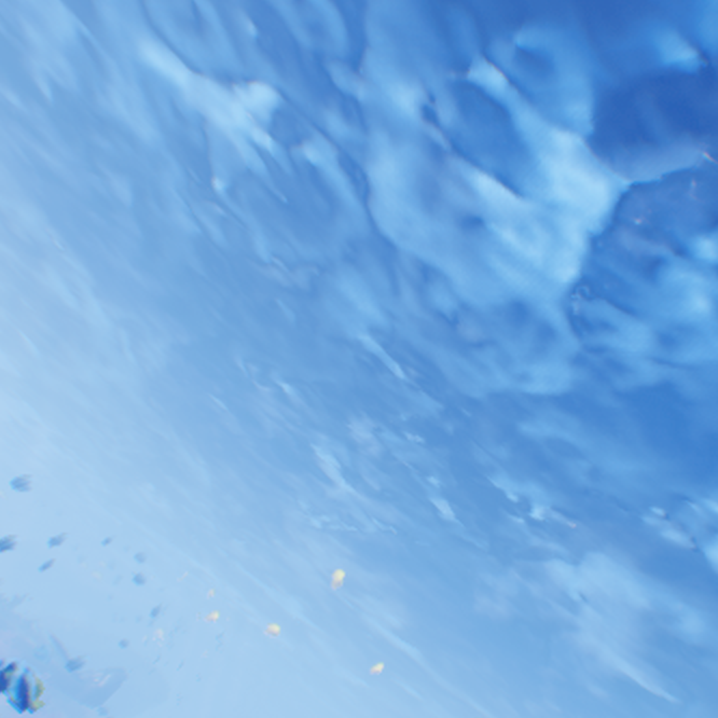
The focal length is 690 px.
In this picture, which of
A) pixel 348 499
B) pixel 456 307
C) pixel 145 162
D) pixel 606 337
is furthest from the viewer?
pixel 348 499

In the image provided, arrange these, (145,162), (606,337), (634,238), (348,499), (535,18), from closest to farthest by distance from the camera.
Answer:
(535,18)
(634,238)
(606,337)
(145,162)
(348,499)

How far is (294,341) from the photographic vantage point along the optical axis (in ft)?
64.4

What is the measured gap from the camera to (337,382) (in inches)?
771

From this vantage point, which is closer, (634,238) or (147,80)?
(634,238)

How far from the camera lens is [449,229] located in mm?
13056

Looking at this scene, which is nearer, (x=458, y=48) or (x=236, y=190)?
(x=458, y=48)

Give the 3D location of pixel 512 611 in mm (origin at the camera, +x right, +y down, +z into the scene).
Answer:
(5272, 8673, 22255)

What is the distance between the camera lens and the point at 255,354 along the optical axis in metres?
21.7

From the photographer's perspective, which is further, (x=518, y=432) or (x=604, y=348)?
(x=518, y=432)

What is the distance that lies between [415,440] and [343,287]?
16.3 feet

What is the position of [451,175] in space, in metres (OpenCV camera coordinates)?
(1.68, -3.08, 12.23)

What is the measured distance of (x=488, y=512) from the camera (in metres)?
18.9

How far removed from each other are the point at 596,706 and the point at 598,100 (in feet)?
71.5

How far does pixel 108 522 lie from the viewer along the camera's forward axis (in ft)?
202

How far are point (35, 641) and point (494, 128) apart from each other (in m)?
29.0

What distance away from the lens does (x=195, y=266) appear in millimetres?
20442

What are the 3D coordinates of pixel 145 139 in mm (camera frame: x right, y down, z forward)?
(-4826, -5004, 17821)

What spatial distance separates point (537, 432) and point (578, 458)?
108cm

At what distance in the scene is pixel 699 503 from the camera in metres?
13.1

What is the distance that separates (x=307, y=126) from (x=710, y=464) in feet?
32.8

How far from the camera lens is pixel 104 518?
61337 mm

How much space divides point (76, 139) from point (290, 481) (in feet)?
44.5
